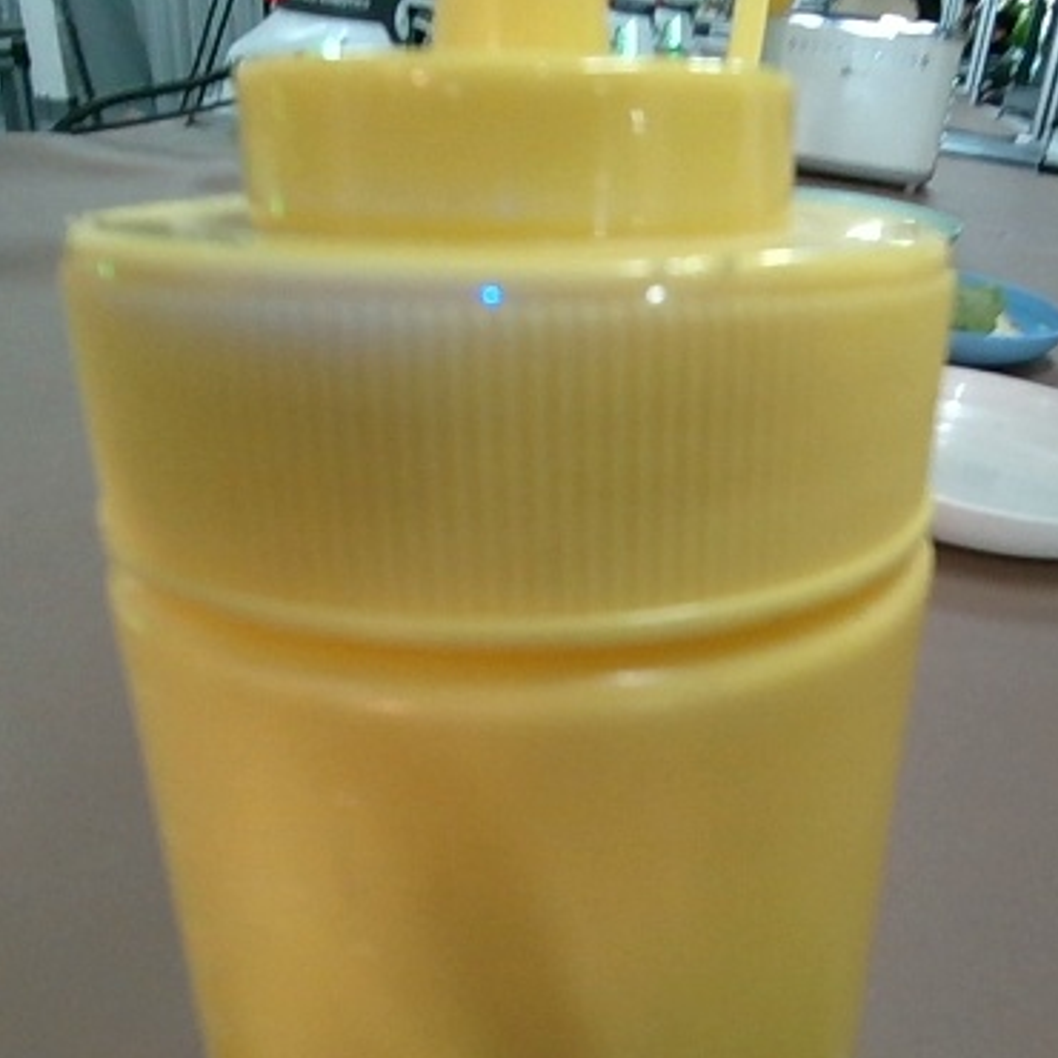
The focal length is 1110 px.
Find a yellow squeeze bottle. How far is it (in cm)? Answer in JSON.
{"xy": [507, 424], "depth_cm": 5.9}
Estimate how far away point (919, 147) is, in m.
1.364
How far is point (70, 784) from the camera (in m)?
0.261
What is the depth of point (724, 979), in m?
0.077
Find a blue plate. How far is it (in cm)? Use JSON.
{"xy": [1027, 344], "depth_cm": 67.1}
